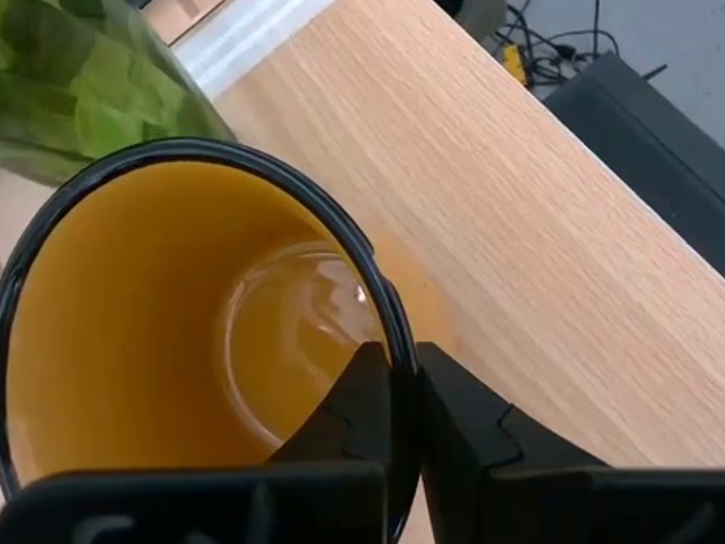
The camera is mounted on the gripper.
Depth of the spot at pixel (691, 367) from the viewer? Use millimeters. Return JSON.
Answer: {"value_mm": 180}
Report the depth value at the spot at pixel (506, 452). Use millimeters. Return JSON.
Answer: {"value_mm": 62}
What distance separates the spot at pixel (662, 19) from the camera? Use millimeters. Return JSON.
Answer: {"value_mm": 1133}
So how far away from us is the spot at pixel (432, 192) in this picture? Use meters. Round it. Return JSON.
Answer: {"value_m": 0.22}
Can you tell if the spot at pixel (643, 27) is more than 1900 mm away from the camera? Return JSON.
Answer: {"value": false}
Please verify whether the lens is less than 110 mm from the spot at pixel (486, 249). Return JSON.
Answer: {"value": false}
